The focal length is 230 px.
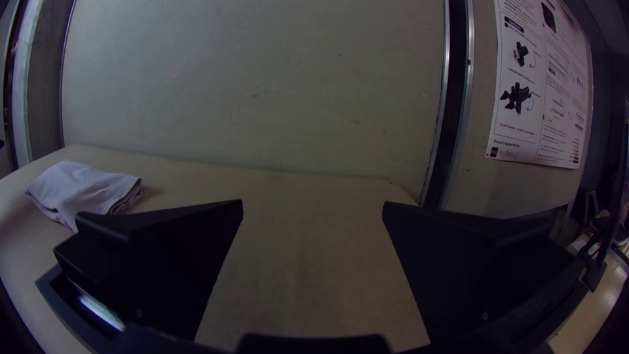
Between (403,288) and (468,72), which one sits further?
(468,72)

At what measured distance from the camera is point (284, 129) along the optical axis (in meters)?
0.555

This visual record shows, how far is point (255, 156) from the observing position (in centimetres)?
57.0

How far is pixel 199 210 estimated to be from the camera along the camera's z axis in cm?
7.0

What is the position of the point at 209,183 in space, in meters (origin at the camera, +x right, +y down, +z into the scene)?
(-0.221, 0.072, 0.440)

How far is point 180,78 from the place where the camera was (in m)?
0.517

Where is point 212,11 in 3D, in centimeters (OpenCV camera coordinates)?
(-27.0, -37.1, 47.8)

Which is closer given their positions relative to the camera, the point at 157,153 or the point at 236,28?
the point at 236,28

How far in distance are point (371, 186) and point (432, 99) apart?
0.289 m

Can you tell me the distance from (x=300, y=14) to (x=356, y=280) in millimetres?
562

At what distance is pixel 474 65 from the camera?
1.638 feet

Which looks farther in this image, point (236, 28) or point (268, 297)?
point (236, 28)

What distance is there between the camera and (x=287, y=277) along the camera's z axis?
231mm

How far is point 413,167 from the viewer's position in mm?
586

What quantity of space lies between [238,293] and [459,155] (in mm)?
647

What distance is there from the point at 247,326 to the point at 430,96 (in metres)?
0.621

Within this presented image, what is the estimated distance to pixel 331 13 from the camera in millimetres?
489
